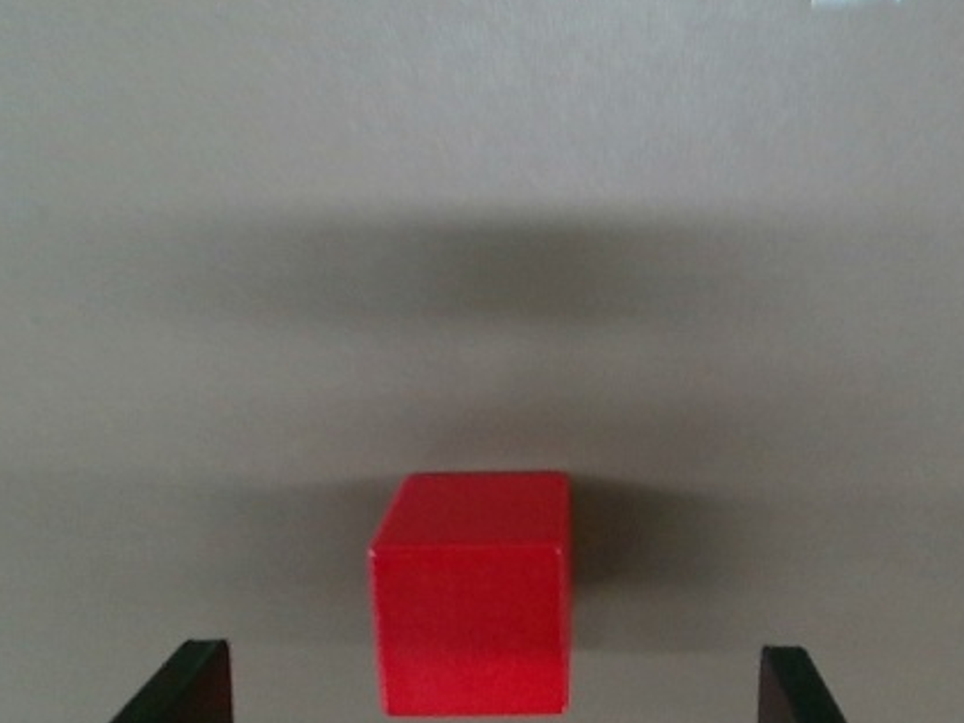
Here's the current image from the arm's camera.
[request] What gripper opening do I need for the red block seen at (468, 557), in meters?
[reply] About 0.050 meters
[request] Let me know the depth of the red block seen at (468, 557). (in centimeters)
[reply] About 22.4 centimeters
